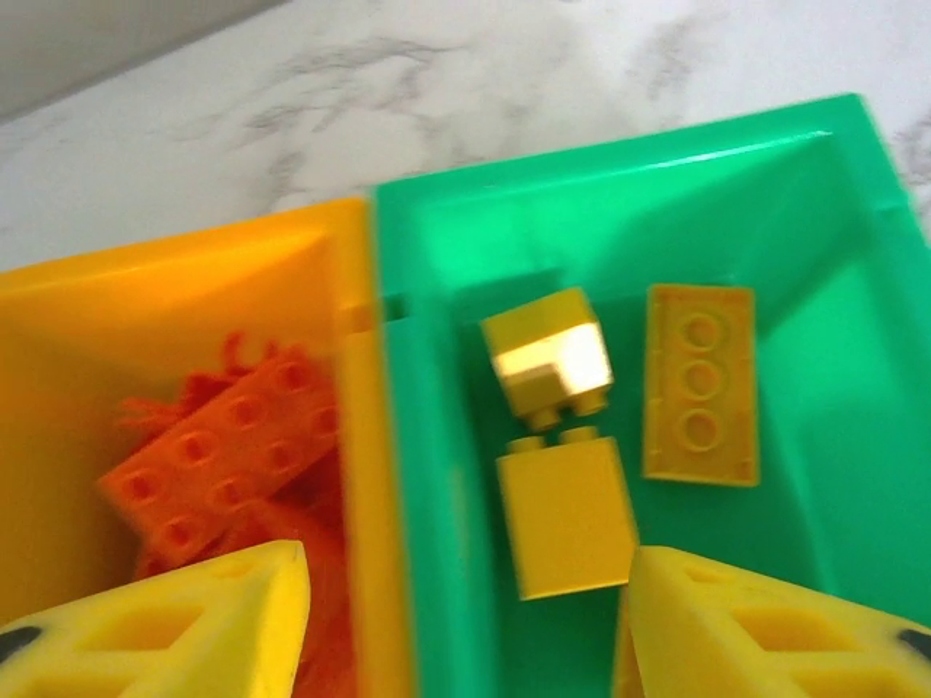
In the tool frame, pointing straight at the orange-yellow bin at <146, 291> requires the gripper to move up.
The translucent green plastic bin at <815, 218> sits 0.123 m from the gripper's fingertips.
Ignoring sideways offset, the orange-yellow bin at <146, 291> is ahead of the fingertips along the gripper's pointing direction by 0.081 m.
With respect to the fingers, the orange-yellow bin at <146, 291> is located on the left.
